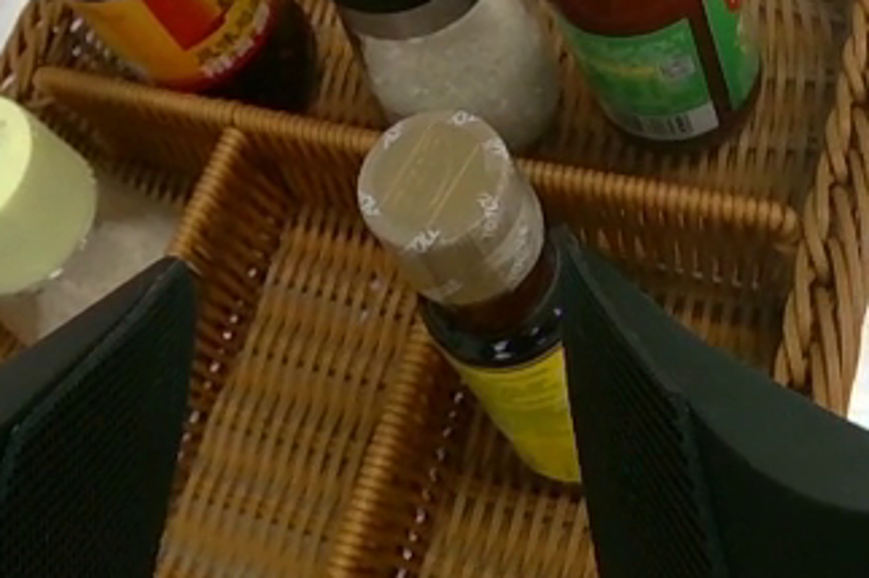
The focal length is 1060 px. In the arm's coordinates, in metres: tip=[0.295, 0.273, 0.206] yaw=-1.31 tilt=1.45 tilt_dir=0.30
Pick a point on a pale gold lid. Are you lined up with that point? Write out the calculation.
Pale gold lid: at (445, 197)
Spot straight below the gripper: (598, 550)
Gap right in the picture ≈ 0.004 m
Gap up in the picture ≈ 0.027 m
Picture right, in the arm's axes = (cos(yaw), sin(yaw)) = (cos(-1.31), sin(-1.31)) = (0.258, -0.966)
Picture up, in the arm's axes = (-sin(yaw), cos(yaw)) = (0.966, 0.258)
Move = gap right × picture right + gap up × picture up = 0.004 × (0.258, -0.966) + 0.027 × (0.966, 0.258) = (0.027, 0.003) m
Target = tip + move = (0.295, 0.273) + (0.027, 0.003) = (0.322, 0.276) m
Length of the move = √(0.027² + 0.003²) = 0.027 m
Lined up (within 0.02 m)? 0.027 ≥ 0.02, so no
